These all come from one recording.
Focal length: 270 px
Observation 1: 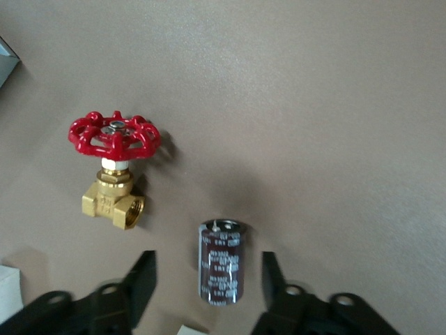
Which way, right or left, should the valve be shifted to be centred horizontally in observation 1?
right
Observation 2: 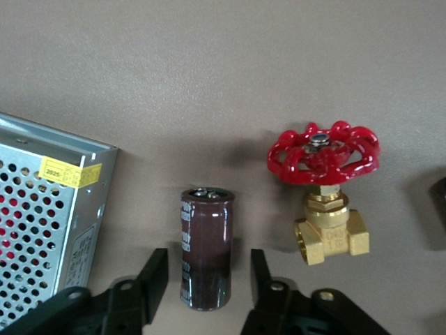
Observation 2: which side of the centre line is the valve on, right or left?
right
